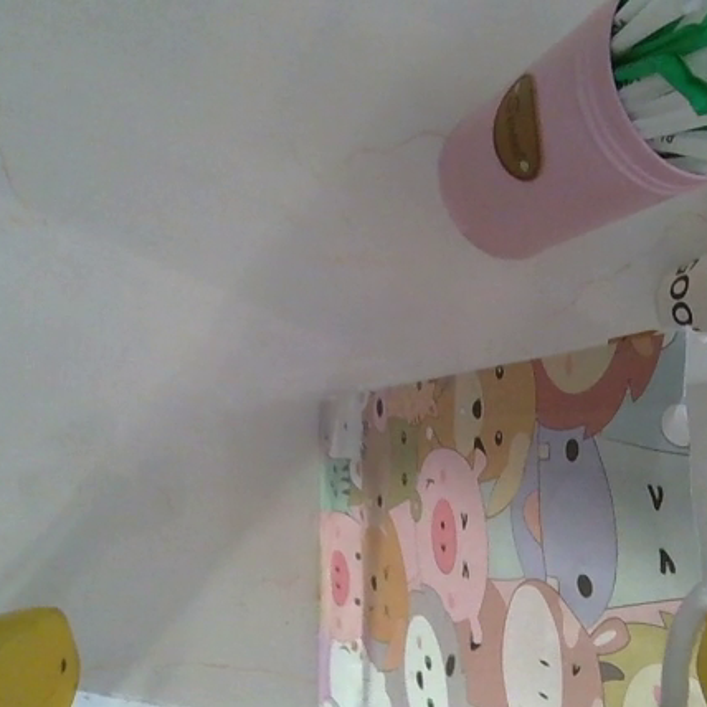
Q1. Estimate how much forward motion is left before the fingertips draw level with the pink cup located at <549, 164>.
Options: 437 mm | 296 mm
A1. 296 mm

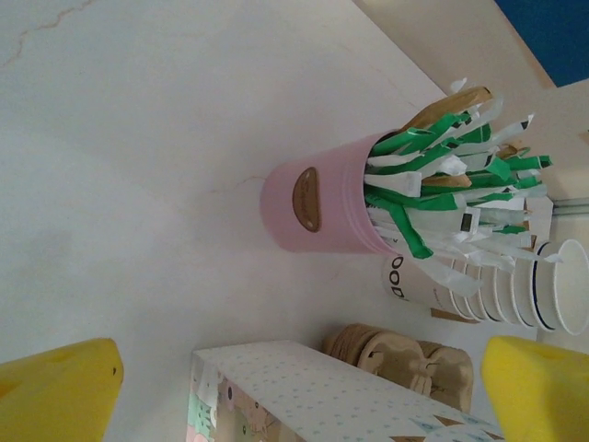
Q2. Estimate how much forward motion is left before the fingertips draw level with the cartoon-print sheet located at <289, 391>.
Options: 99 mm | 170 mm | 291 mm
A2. 99 mm

